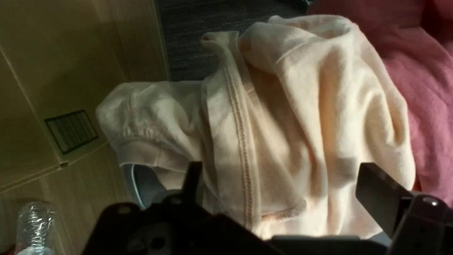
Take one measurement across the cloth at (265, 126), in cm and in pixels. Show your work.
Physical size ≈ 18.7 cm
Edges: (101, 126), (408, 126)
Size in pixels = 408 − 101 = 307 px
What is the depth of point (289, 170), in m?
0.16
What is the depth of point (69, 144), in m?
0.30
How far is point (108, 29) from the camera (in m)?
0.50
